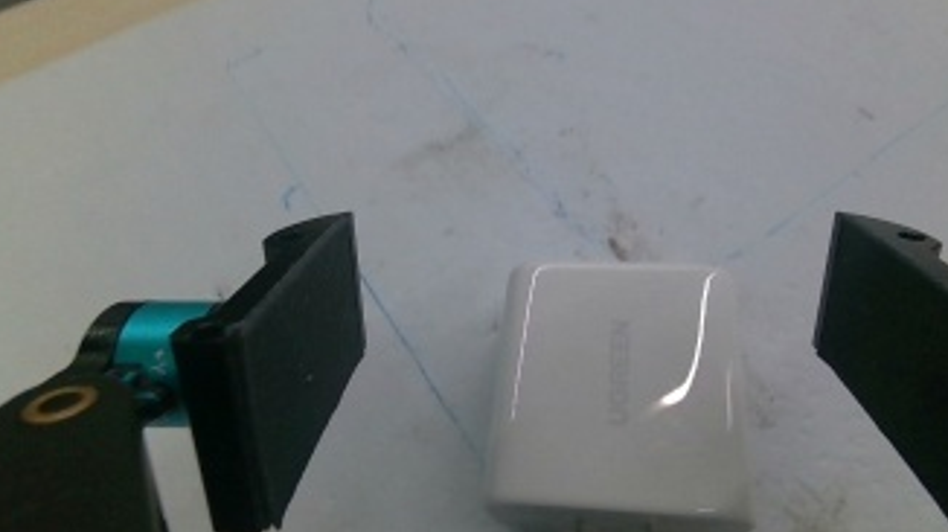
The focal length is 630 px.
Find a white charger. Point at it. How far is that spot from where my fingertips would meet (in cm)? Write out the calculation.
Where the fingertips would meet: pixel (589, 286), depth ≈ 11.4 cm
White charger: pixel (617, 437), depth ≈ 11.0 cm
Forward = object depth − fingertip depth = 11.0 − 11.4 = -0.4 cm
Right of the fingertips ≈ 0.5 cm
Down from the fingertips ≈ 2.6 cm
Total distance = √(forward² + right² + down²) = √((-0.4)² + 0.5² + 2.6²) = 2.7 cm
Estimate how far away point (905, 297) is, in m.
0.086
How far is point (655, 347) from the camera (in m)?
0.119
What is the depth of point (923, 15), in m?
0.204
